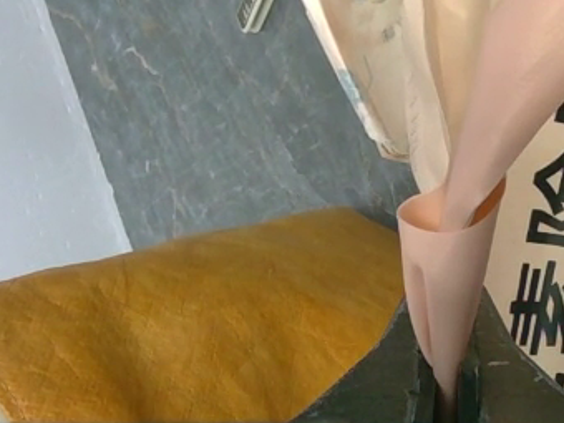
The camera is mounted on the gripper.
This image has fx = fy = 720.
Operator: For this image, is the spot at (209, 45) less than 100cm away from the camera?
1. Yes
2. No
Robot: 1.
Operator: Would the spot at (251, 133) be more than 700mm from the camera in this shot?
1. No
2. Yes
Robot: 1.
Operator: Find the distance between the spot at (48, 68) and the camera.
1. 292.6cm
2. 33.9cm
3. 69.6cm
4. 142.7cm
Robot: 3.
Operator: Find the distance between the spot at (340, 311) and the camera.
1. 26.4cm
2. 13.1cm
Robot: 1.
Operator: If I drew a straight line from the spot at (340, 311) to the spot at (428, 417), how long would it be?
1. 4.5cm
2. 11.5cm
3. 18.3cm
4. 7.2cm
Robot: 3.
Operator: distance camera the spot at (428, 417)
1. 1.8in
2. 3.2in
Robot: 2.
